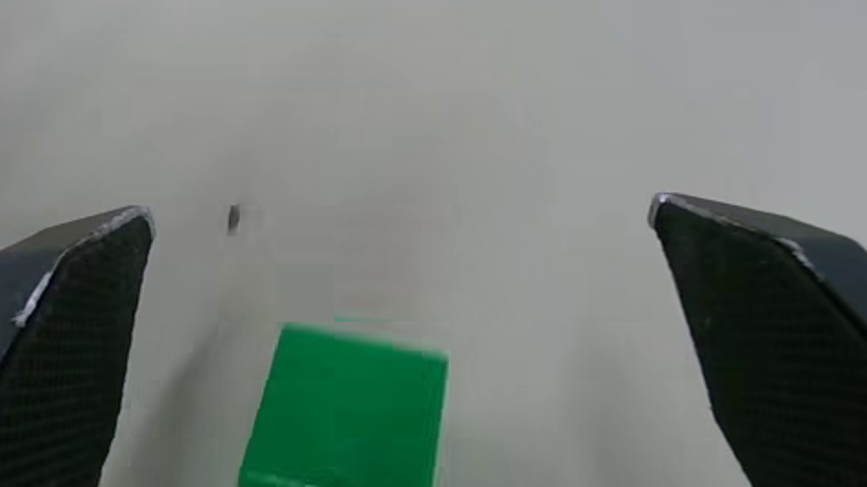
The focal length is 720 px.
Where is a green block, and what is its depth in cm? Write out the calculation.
Location: (337, 475)
Endpoints: (255, 427), (433, 463)
Span in the image = sqrt((433 - 255)**2 + (463 - 427)**2) = 182 px
Physical span ~ 2.6 cm
Distance = focal length * physical span / span in the image = 720 * 2.6 / 182 = 10.3 cm
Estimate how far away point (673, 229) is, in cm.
9.8
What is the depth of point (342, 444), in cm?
10.1
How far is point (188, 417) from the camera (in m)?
0.12
